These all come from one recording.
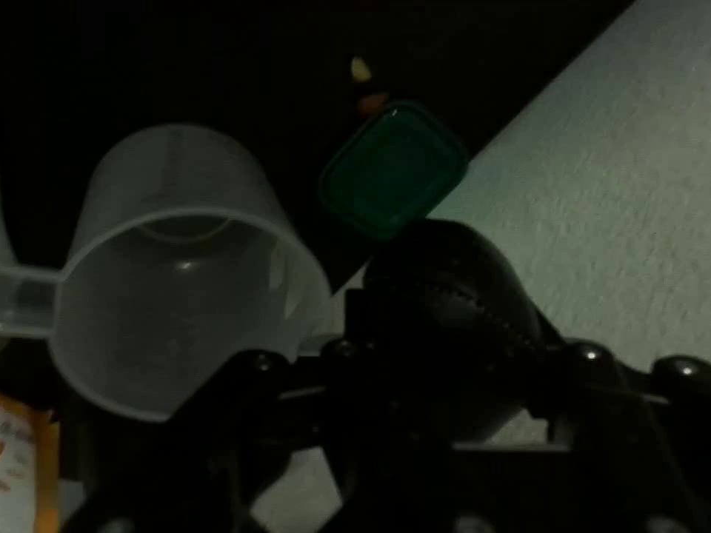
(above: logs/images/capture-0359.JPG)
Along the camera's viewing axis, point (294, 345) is 11.9 inches out.
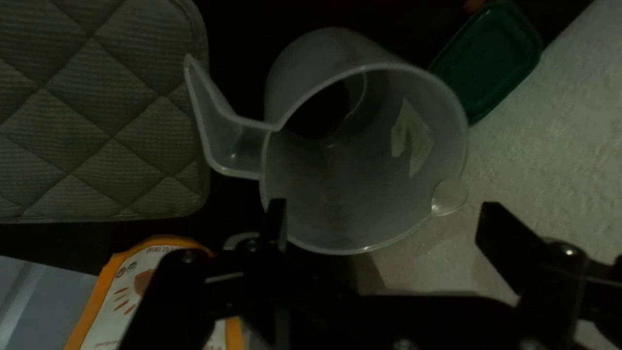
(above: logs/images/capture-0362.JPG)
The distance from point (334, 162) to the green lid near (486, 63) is 6.3 inches.
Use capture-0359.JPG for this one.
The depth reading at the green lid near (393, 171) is 14.6 inches.
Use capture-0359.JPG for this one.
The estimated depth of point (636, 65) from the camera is 14.7 inches.
